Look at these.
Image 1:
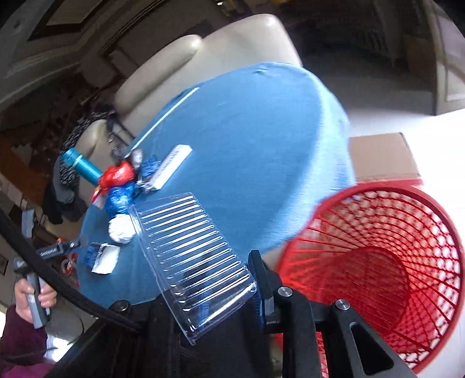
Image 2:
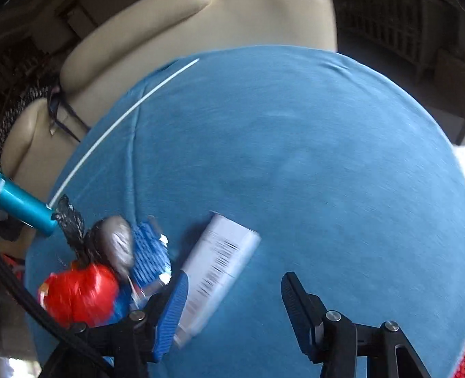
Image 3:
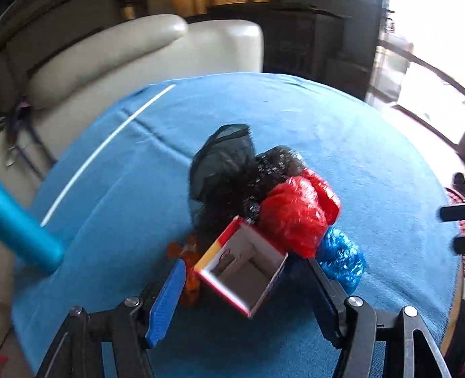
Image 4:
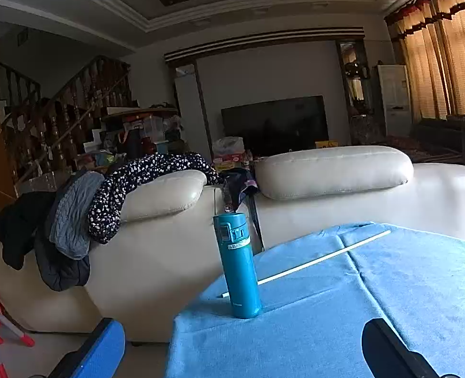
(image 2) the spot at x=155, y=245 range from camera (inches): 6.4
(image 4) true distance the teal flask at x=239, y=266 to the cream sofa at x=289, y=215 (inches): 17.1
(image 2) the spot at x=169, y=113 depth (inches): 12.0
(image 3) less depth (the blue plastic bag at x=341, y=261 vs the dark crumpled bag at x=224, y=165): blue plastic bag
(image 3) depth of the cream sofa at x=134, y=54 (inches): 19.1
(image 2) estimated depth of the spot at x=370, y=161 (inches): 5.9
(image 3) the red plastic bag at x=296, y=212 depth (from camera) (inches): 5.5
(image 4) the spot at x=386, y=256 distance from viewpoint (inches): 27.9
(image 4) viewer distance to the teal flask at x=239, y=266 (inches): 22.0
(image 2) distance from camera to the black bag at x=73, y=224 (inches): 5.7
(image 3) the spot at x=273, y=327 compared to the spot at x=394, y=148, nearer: spot at x=273, y=327
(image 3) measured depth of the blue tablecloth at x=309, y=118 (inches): 14.5
